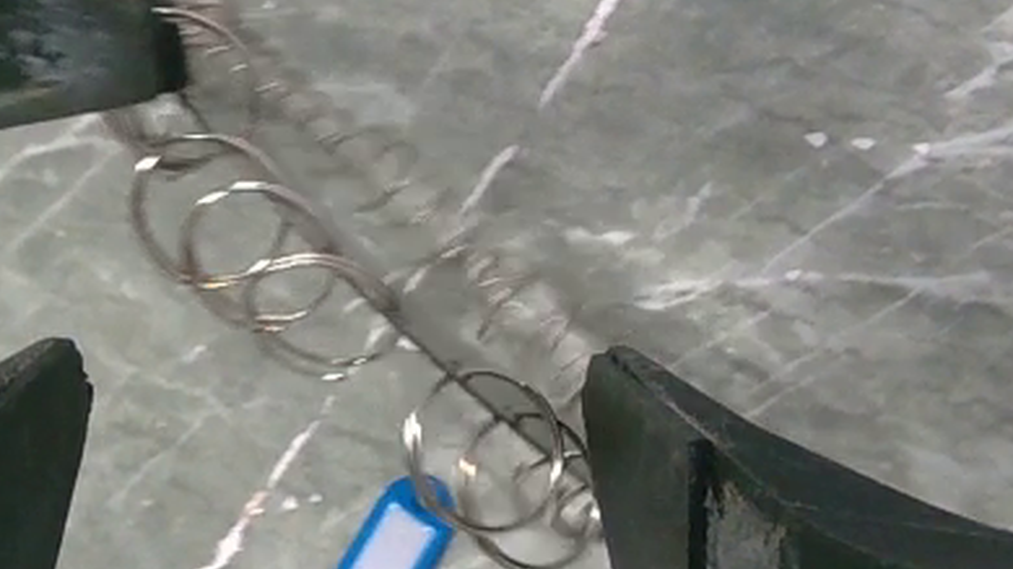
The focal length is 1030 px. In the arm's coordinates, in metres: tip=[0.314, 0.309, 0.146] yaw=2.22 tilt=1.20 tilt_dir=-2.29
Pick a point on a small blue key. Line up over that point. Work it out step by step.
Small blue key: at (401, 539)
Spot straight below the gripper: (595, 428)
Error right in the picture: about -0.054 m
Error up in the picture: about -0.028 m
Picture right, in the arm's axes = (cos(yaw), sin(yaw)) = (cos(2.22), sin(2.22)) = (-0.605, 0.797)
Picture up, in the arm's axes = (-sin(yaw), cos(yaw)) = (-0.797, -0.605)
Move = error right * picture right + error up * picture up = -0.054 * (-0.605, 0.797) + (-0.028) * (-0.797, -0.605) = (0.055, -0.026) m
New position = tip + move = (0.314, 0.309) + (0.055, -0.026) = (0.369, 0.283) m
Distance to move = sqrt(0.055^2 + (-0.026)^2) = 0.061 m
Already lined up (within 0.02 m)? 0.061 >= 0.02, so no
